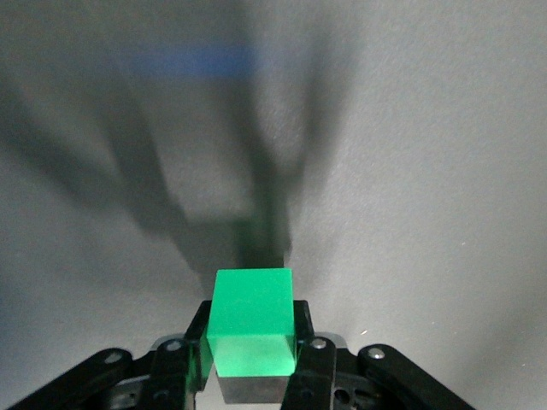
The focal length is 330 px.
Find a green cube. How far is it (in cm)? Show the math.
Location: (251, 319)
Edge pixels: (249, 269), (251, 376)
Size in the image = √((251 - 249)² + (376 - 269)²) = 107 px
Actual size ≈ 4.5 cm
Distance = focal length × actual size / size in the image = 330 × 4.5 / 107 = 13.9 cm
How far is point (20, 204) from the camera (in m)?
0.139
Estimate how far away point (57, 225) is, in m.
0.147
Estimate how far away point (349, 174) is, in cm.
13.9
